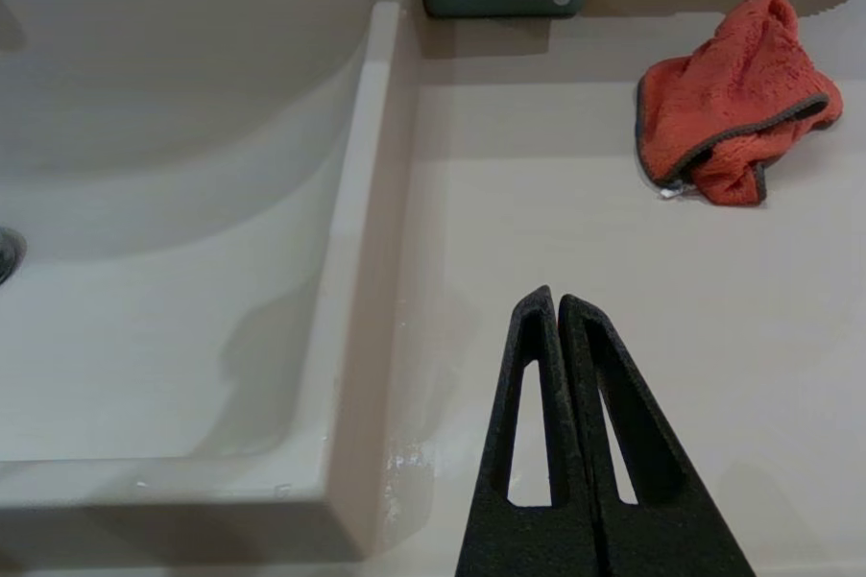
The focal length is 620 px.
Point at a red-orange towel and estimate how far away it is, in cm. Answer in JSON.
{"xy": [732, 135], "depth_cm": 31.9}
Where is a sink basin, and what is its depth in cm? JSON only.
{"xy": [119, 354], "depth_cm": 33.9}
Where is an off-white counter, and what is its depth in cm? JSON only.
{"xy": [763, 354], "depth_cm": 28.3}
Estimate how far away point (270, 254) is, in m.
0.35
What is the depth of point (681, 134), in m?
0.33
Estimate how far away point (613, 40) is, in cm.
42.9
